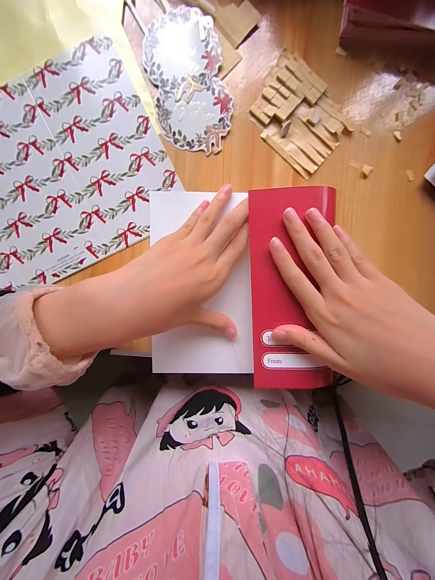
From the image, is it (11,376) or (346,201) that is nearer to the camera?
(11,376)

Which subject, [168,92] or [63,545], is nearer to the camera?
[63,545]

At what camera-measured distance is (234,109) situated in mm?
195

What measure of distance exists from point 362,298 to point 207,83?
225 mm

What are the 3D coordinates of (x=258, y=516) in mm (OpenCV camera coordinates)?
(25, 136, 128)

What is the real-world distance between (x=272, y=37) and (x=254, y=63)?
0.026m

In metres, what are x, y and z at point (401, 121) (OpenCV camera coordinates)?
(0.170, -0.156, 0.197)

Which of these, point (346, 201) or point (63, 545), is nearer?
point (63, 545)

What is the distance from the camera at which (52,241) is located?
0.654 ft

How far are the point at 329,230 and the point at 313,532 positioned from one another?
0.199m

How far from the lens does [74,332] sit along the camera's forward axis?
12.5 cm

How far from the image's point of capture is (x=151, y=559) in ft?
0.390

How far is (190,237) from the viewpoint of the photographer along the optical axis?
6.94 inches

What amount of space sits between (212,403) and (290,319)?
0.120 metres

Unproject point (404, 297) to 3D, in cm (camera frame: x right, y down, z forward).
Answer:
(12.7, 0.5, 14.5)

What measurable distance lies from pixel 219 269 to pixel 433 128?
244mm

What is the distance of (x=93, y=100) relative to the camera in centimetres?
19.1

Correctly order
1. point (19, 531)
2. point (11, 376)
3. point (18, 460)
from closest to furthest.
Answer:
point (11, 376) < point (19, 531) < point (18, 460)

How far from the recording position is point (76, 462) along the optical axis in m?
0.185

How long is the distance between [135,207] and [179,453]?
211 millimetres

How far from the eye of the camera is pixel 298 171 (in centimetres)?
19.9

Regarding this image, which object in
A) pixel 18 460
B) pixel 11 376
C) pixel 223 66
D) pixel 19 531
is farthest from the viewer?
pixel 223 66

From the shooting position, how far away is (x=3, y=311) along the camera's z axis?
0.381 feet
